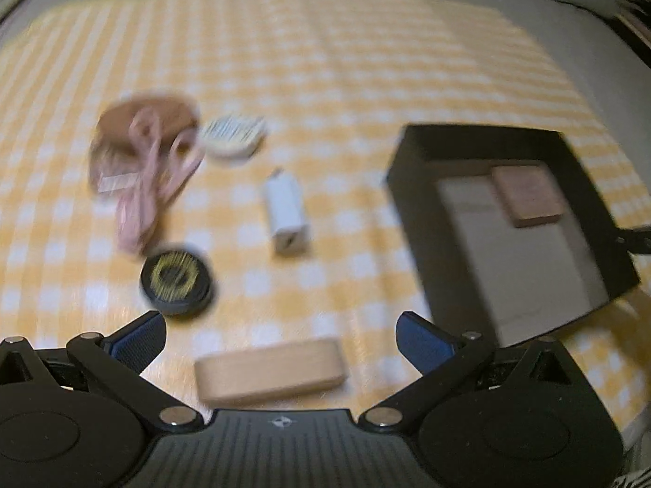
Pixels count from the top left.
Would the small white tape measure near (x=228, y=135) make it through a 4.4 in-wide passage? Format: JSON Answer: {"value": true}
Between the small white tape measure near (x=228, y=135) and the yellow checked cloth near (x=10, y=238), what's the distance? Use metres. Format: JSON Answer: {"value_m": 0.216}
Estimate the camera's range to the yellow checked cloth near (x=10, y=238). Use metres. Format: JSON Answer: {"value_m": 0.231}
